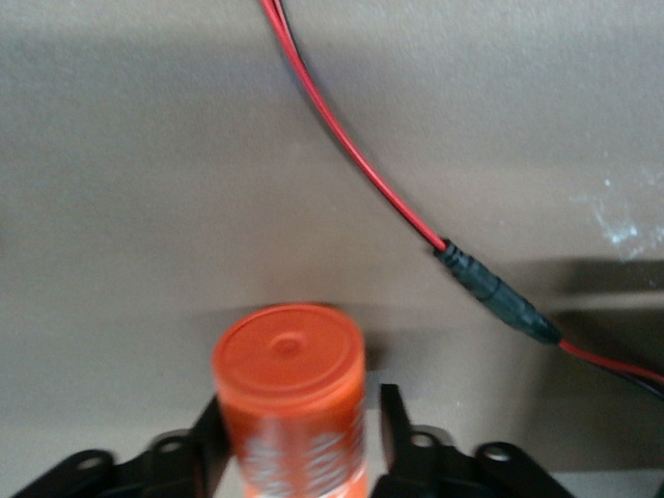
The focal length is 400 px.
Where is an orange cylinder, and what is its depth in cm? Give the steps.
Position in the image: (288, 363)
Opposite edges: (219, 402), (363, 400)
Apparent size = √((363 − 219)² + (402 − 400)²) = 144 px
Real size ≈ 4.3 cm
Depth = focal length × real size ÷ apparent size = 400 × 4.3 ÷ 144 = 11.9 cm
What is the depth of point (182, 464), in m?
0.105
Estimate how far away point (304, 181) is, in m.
0.123
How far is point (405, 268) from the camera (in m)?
0.138
